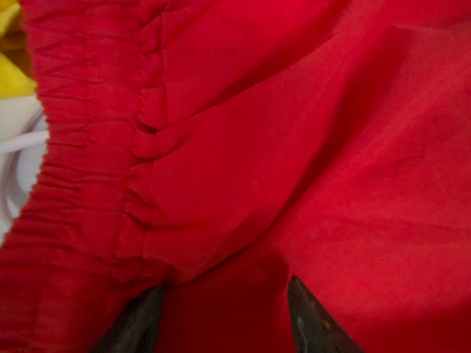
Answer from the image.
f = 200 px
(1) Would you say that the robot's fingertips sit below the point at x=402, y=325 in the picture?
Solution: no
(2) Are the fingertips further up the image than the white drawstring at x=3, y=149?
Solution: no
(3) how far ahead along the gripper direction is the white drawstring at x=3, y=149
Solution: 2.0 centimeters
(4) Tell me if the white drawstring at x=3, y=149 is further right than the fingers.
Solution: no
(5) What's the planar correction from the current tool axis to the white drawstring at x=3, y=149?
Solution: 9.3 centimeters left, 5.8 centimeters up
